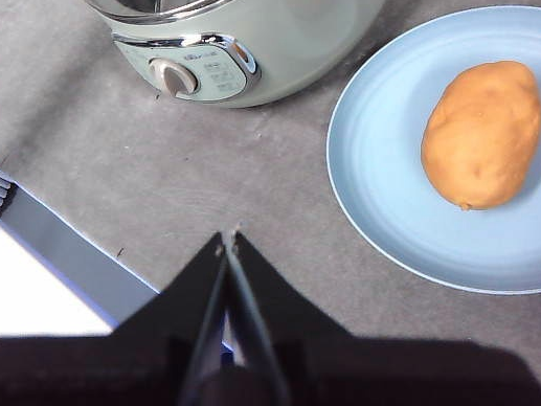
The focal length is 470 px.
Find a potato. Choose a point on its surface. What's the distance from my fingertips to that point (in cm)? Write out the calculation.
Where the fingertips would meet: at (227, 244), depth ≈ 13.4 cm
Potato: at (483, 126), depth ≈ 26.9 cm
Ahead = object depth - fingertip depth = 26.9 - 13.4 = 13.5 cm
Right of the fingertips ≈ 14.5 cm
Down from the fingertips ≈ -4.1 cm
Distance = sqrt(ahead^2 + right^2 + down^2) = sqrt(13.5^2 + 14.5^2 + (-4.1)^2) = 20.2 cm
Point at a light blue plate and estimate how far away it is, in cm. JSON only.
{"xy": [497, 251], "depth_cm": 28.8}
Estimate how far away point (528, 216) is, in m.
0.289
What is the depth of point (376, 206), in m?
0.329
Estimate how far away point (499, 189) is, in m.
0.269
